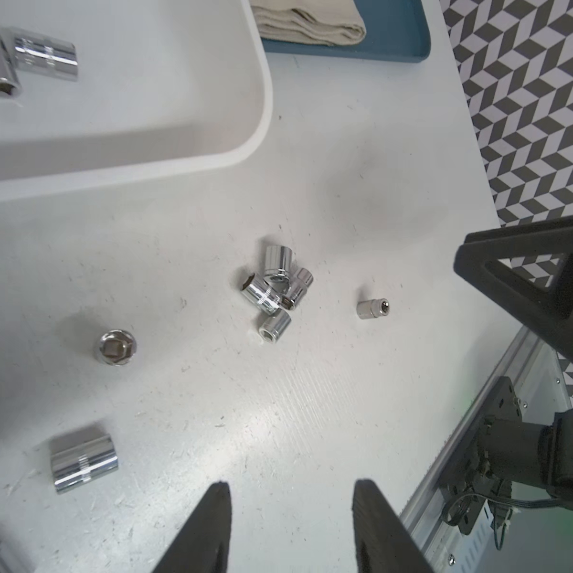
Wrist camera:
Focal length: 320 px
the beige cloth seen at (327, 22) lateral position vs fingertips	49 mm to the right
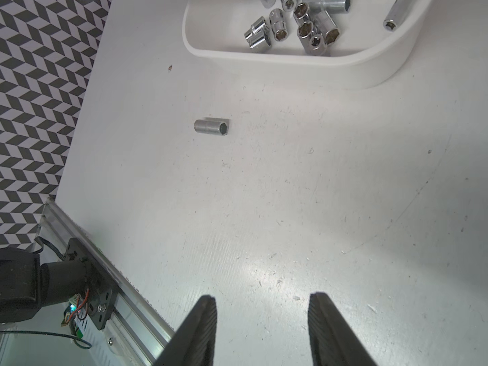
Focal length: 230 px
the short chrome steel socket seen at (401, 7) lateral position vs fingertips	123 mm to the right
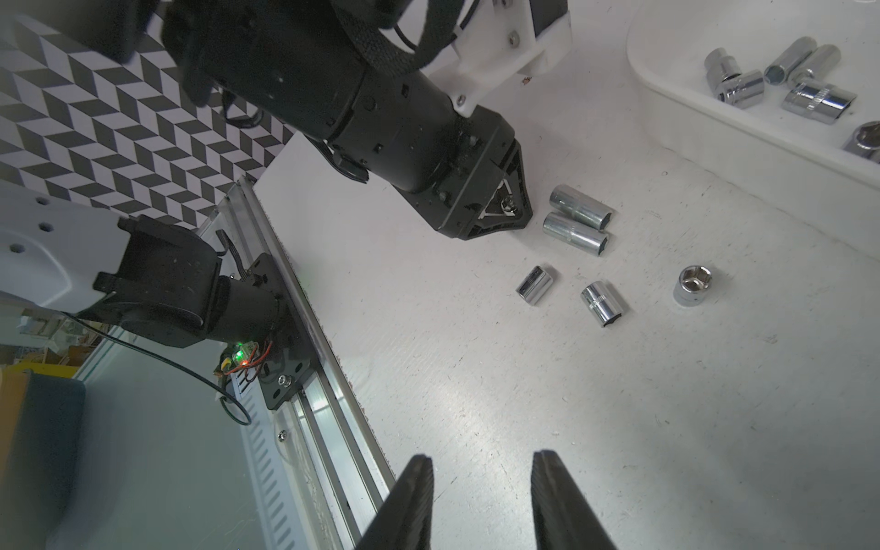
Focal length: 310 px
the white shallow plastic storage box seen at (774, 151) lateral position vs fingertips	149 mm to the right
